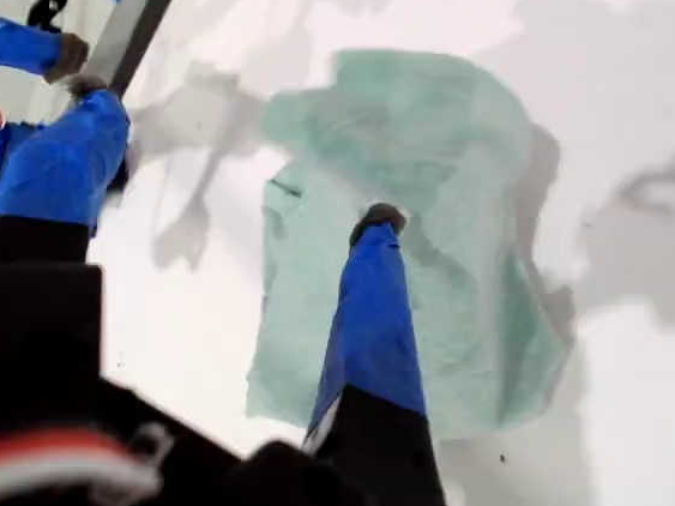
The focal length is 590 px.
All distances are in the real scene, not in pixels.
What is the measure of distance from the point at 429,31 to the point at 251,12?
176 millimetres

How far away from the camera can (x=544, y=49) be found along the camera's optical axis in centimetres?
33.0

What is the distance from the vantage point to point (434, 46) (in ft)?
1.23

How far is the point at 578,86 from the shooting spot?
1.031ft

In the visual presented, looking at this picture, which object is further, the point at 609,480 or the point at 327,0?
the point at 327,0

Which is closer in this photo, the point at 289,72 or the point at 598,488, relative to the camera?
the point at 598,488

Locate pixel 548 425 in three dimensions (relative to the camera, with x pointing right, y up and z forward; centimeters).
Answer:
(10.3, -8.4, 28.5)

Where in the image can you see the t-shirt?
[452, 184]

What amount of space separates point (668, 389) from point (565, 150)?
0.422 feet

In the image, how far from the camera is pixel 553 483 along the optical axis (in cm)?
27.5

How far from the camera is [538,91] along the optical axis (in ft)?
1.07

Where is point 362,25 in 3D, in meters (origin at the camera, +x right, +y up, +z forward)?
(0.018, 0.159, 0.412)

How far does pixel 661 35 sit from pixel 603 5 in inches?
1.47

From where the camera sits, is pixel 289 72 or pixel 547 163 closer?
pixel 547 163

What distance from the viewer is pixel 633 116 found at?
0.29 m

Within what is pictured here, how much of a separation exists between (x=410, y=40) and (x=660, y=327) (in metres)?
0.23

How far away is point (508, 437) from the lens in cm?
29.6

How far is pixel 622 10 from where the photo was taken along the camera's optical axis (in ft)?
1.01
